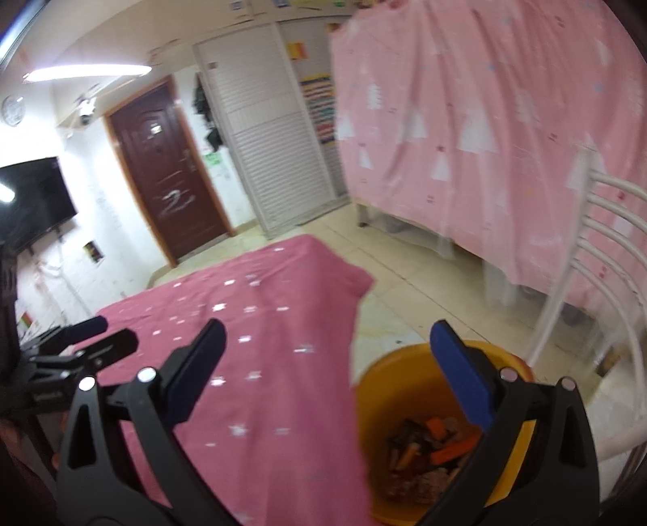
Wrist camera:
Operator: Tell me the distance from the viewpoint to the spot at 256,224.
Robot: Roughly 278.4 centimetres.
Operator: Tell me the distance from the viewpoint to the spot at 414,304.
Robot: Roughly 116.8 centimetres.
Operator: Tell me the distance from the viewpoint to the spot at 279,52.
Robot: Roughly 164.0 centimetres.
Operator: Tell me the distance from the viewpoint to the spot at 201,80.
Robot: Roughly 149.7 centimetres.
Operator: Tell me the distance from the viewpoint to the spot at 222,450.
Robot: Roughly 13.0 centimetres.
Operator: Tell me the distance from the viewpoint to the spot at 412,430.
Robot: Roughly 33.4 centimetres.
